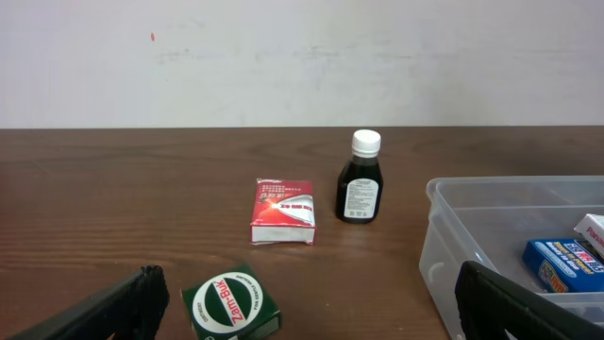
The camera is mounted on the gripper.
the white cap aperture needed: 0.029 metres
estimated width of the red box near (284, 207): 0.066 metres
